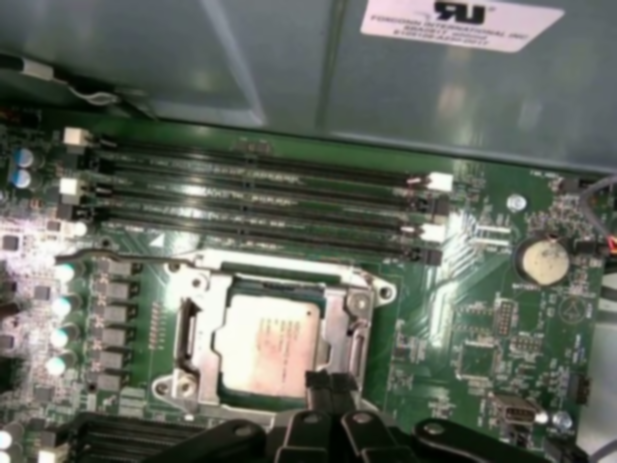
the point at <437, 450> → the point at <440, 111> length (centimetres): 9.3
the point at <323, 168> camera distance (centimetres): 17.8
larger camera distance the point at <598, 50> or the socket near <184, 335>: socket near <184, 335>
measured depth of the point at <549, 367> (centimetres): 18.5
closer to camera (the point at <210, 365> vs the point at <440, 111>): point at <440, 111>
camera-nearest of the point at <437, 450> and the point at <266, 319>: point at <437, 450>
